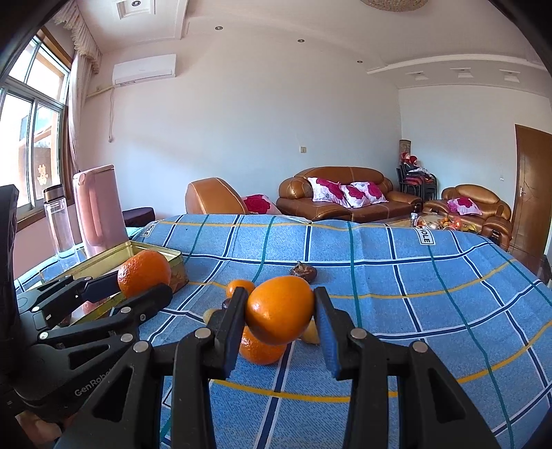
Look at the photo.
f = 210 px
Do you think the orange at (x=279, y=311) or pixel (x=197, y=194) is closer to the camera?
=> orange at (x=279, y=311)
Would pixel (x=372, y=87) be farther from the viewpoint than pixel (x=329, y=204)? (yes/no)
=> Yes.
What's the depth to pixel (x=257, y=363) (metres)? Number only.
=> 0.17
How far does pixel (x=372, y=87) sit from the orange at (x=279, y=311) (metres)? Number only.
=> 4.42
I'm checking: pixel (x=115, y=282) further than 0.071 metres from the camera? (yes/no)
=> Yes.
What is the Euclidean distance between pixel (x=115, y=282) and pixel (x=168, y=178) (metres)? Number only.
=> 2.46
